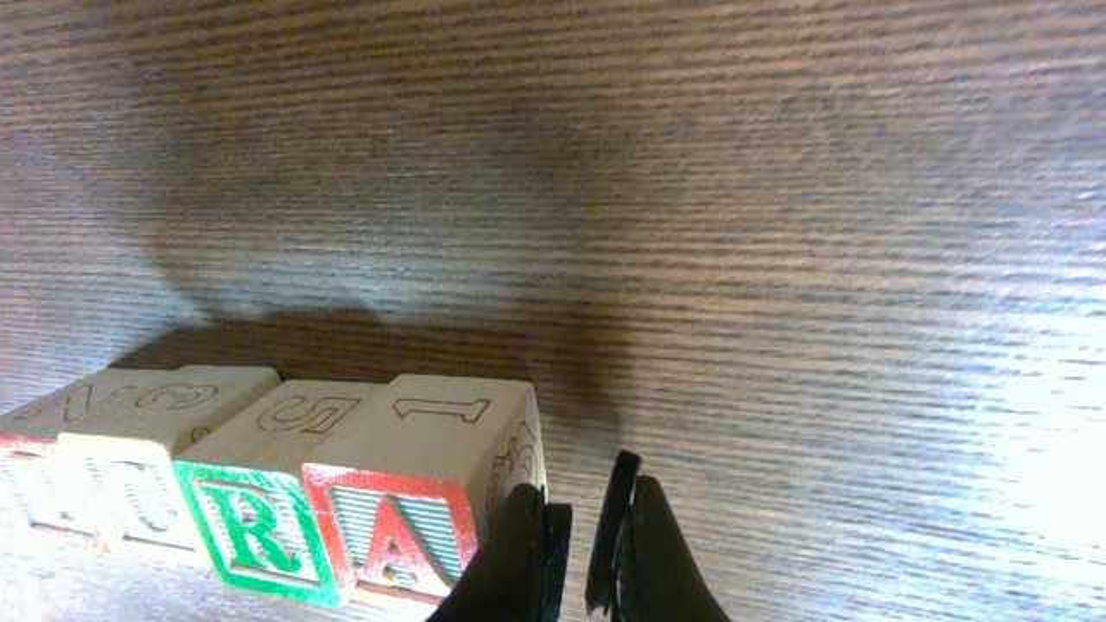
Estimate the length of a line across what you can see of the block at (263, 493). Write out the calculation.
True span ~ 4.0 cm
Opposite edges: (246, 588), (284, 384)
Span in the image = sqrt((284 - 246)**2 + (588 - 384)**2) = 208 px
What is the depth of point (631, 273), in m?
0.094
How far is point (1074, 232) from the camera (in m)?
0.073
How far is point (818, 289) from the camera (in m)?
0.086
